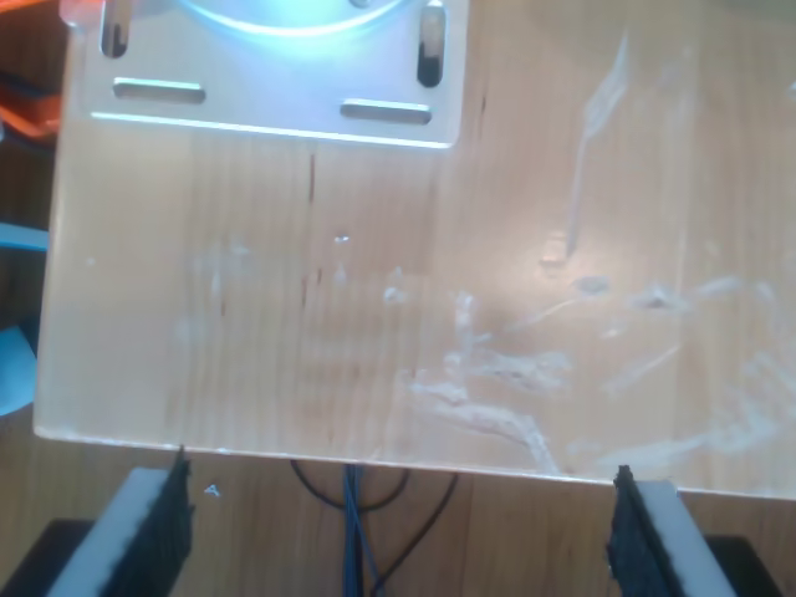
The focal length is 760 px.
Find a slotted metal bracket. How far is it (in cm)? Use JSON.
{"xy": [268, 93], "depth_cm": 25.6}
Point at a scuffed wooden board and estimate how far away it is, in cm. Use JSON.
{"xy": [372, 323], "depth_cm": 26.3}
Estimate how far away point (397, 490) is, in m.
1.04
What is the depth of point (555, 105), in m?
0.27
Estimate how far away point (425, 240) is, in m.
0.26
